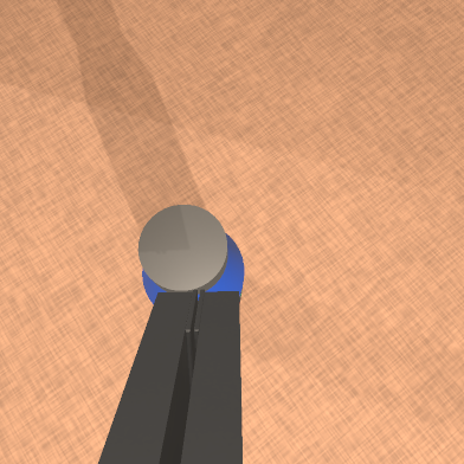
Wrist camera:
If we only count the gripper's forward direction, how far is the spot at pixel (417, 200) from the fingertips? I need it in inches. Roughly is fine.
Around 7 in.
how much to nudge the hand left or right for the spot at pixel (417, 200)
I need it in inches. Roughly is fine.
5 in right.
